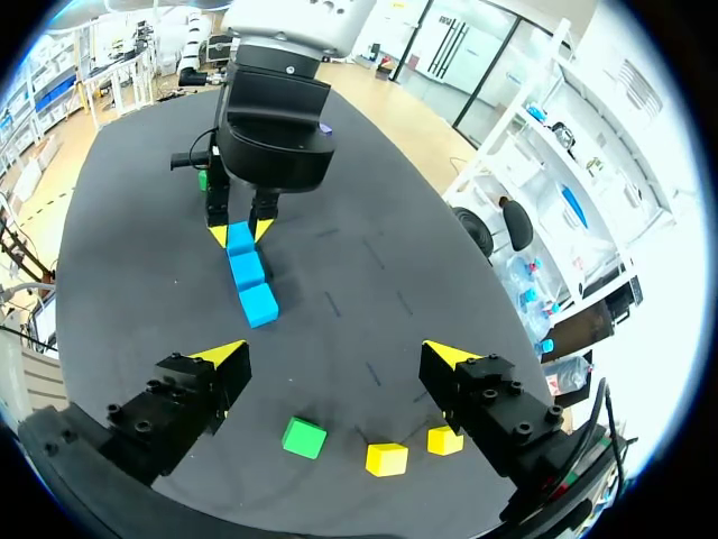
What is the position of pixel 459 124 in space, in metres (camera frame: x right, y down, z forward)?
(1.622, -1.940, 2.641)

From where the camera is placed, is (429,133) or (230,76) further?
(429,133)

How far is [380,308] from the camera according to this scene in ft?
0.902

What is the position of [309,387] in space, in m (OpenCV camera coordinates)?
(-0.034, 0.124, 0.209)

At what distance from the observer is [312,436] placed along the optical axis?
16.0cm

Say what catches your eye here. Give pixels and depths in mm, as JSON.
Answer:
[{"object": "green cube", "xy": [303, 438], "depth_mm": 157}]

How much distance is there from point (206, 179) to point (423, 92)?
3991mm

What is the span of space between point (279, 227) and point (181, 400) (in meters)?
0.258

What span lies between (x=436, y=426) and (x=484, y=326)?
0.550ft

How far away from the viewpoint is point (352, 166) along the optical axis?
391 mm

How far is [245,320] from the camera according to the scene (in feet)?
0.733

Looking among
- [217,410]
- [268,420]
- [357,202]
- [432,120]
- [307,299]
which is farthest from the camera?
[432,120]

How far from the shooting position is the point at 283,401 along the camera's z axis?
0.641 ft

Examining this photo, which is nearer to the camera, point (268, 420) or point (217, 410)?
point (217, 410)

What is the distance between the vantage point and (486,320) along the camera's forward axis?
312 millimetres

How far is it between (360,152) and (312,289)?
297 mm

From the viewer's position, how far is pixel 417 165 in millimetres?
1865

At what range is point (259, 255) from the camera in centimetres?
26.3
